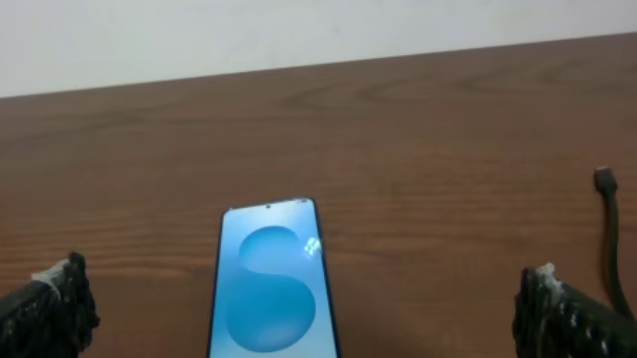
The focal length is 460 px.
- Is the gripper going to be short of the phone @ (273, 340) even after moving 0.2 m in the direction it points?
a: Yes b: No
- b
- How far across, left or right, is the phone @ (273, 340) from the jaws? Roughly is fine.
- Left 0.02 m
- Looking through the wrist camera, do I go up or down to face the phone @ (273, 340) head-on?
a: down b: up
- a
